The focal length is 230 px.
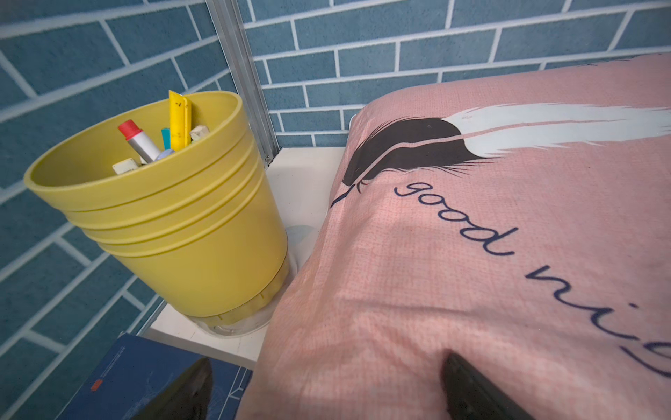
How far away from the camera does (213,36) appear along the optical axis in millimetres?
371

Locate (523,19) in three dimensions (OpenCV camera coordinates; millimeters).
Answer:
(245, -234, 299)

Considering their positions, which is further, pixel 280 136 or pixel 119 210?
pixel 280 136

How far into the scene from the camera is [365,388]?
85 mm

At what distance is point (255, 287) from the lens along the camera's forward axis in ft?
0.647

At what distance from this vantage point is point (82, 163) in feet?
0.530

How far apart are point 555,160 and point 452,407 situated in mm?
164

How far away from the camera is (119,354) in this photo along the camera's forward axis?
228 millimetres

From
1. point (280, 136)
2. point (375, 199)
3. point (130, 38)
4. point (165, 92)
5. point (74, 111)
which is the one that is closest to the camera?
point (375, 199)

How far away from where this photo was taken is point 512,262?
11.2 centimetres

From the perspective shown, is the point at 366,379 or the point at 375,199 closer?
the point at 366,379

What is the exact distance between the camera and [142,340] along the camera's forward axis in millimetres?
235

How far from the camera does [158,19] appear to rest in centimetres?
29.5

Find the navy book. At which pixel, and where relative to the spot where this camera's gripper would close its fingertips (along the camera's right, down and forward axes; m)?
(145,370), offset (-0.171, 0.083, 0.119)

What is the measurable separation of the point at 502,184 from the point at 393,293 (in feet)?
0.342

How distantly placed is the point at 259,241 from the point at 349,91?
1.073 ft

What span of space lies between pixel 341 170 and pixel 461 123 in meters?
0.112

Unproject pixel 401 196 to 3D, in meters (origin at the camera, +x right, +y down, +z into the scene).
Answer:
(0.046, -0.011, 0.156)
